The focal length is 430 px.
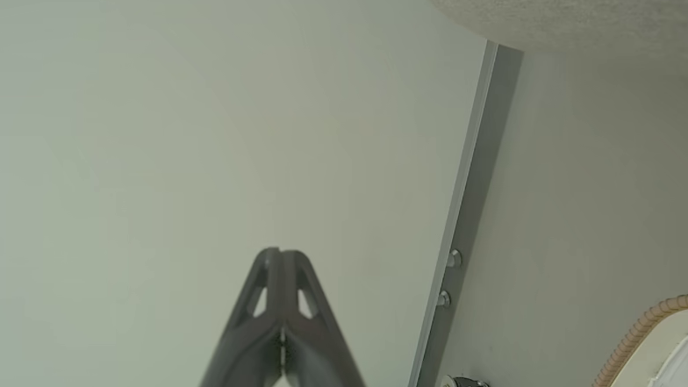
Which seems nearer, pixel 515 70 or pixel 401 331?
pixel 515 70

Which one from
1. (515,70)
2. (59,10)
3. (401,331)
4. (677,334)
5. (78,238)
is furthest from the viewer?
(401,331)

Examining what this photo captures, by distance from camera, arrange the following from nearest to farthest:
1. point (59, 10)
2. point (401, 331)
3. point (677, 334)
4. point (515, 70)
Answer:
point (677, 334), point (59, 10), point (515, 70), point (401, 331)

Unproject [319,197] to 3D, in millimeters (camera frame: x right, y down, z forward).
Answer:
(-44, 6, 773)

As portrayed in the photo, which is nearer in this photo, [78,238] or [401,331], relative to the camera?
[78,238]

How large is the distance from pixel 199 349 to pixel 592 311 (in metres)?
0.686

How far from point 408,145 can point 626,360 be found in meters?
0.458

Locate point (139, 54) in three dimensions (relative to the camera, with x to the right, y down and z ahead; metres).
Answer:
(-0.296, -0.203, 0.615)

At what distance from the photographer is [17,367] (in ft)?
2.411

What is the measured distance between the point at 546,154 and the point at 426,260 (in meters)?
0.276

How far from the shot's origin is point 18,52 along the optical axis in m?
0.566

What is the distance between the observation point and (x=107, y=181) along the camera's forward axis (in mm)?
661

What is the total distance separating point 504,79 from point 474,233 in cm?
29.6

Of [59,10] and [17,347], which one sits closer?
[59,10]

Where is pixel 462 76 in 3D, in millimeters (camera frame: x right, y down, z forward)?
(182, -181, 751)

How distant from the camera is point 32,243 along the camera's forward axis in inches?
25.80

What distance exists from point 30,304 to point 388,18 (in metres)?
0.784

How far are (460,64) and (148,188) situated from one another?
1.759 feet

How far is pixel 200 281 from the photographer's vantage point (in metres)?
0.773

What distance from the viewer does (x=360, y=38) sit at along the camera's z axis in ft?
2.263

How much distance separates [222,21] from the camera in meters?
0.632

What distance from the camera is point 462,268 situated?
3.158 ft

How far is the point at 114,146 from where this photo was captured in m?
0.647
